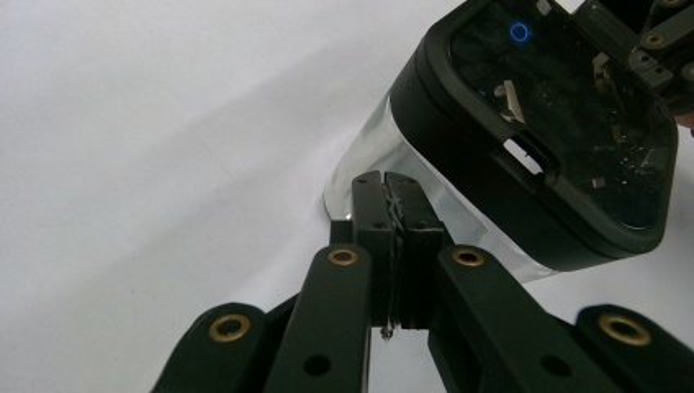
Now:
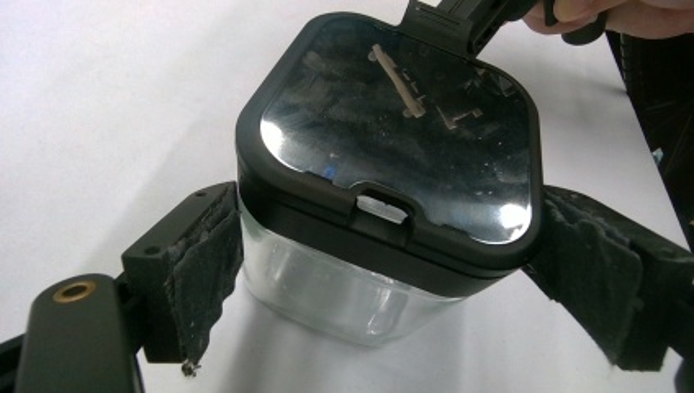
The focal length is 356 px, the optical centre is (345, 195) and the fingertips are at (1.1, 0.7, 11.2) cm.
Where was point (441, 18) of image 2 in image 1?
[612, 24]
